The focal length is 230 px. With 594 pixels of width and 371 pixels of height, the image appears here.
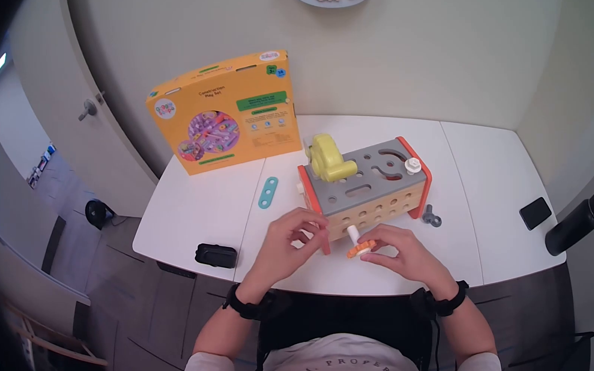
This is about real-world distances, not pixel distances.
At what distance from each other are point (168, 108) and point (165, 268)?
455 millimetres

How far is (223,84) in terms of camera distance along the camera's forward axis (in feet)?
1.664

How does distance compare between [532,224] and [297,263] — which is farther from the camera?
[532,224]

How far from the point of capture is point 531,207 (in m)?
0.447

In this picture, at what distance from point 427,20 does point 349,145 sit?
2.547 feet

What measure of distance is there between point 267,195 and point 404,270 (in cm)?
41.5

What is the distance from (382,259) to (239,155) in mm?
523

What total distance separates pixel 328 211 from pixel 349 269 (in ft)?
0.591

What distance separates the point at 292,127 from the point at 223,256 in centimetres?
39.5

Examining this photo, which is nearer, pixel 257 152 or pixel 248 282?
pixel 248 282

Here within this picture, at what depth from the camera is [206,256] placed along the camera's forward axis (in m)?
0.525

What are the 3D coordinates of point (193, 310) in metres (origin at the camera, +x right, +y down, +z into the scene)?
(-0.621, 0.719, 1.105)

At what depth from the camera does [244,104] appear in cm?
56.2

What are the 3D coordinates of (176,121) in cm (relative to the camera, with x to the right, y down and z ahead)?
(-34.3, -17.2, 56.6)

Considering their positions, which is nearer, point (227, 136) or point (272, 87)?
point (272, 87)

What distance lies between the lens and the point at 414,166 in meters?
0.392

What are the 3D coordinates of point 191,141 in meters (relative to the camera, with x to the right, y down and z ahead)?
(-0.317, -0.126, 0.628)

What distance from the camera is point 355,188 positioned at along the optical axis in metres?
0.420

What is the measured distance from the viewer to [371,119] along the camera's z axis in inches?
31.93

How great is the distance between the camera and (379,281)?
1.554ft

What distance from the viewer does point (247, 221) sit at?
603mm
